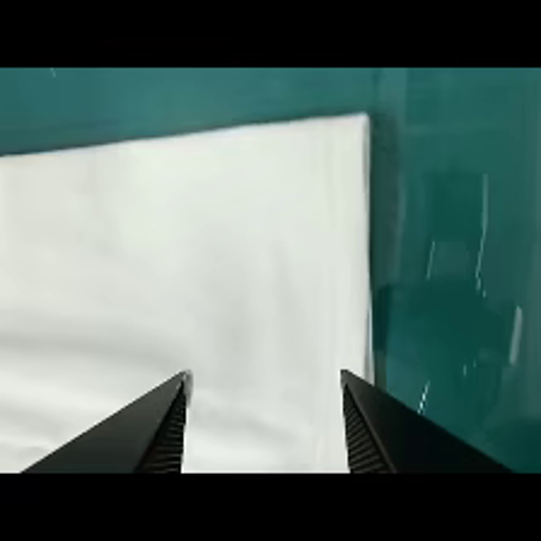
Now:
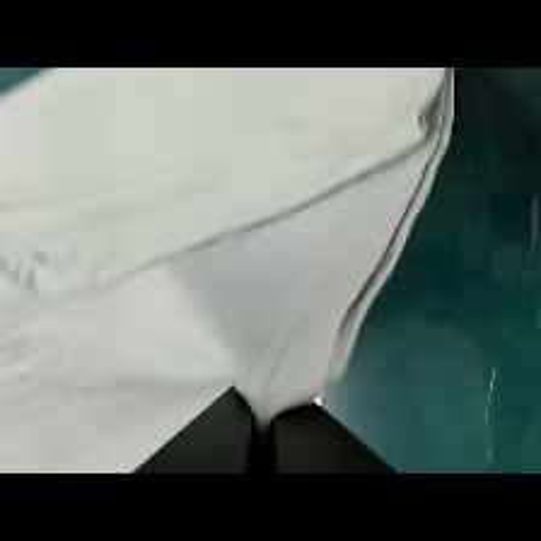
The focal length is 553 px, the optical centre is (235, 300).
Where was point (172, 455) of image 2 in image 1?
on the gripper
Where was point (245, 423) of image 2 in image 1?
on the gripper
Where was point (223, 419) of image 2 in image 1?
on the gripper
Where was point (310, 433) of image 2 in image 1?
on the gripper
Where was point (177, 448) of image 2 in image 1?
on the gripper
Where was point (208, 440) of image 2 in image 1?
on the gripper
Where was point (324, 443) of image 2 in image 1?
on the gripper
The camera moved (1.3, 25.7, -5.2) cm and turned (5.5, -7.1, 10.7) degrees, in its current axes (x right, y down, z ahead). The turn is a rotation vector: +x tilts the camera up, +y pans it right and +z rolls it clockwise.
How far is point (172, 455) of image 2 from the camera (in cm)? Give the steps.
Same point in image 1: it moves with the camera, so can't triangulate
Depth by eye: about 11.3 cm
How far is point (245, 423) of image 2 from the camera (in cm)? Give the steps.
Same point in image 1: it moves with the camera, so can't triangulate
Depth by eye: about 13.2 cm
